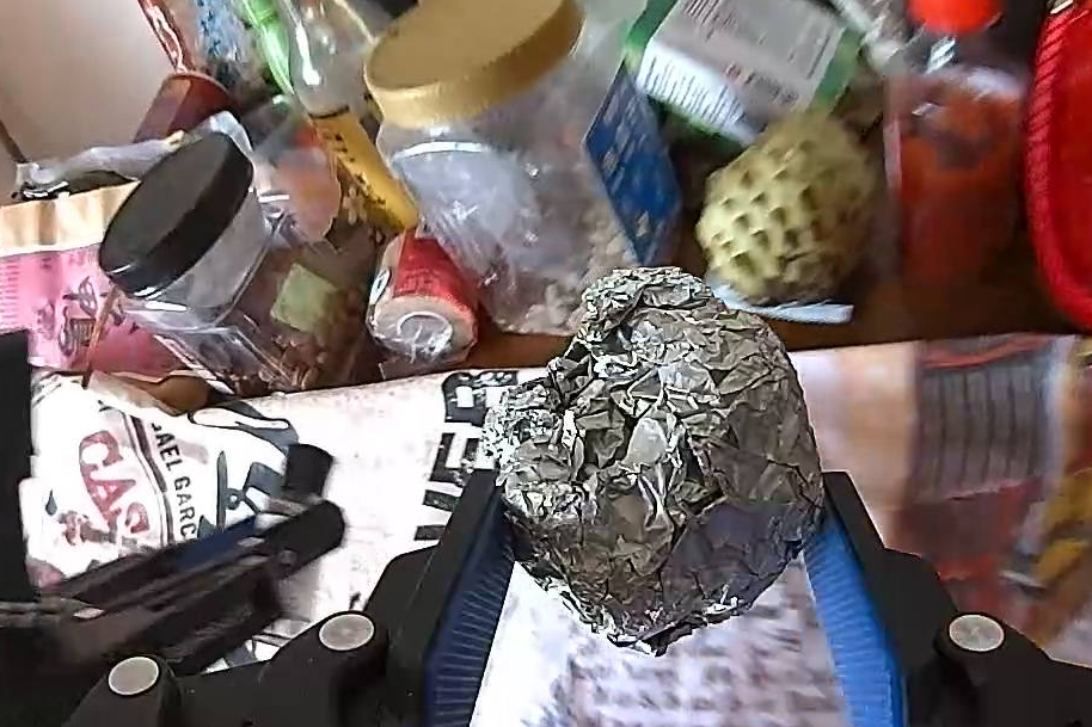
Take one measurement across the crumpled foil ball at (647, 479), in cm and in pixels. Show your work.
Real size ≈ 5.5 cm
Opposite edges: (557, 593), (768, 328)
Size in pixels = √((768 - 557)² + (593 - 328)²) = 339 px
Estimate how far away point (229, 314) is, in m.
0.32
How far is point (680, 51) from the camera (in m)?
0.35
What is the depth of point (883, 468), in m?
0.27
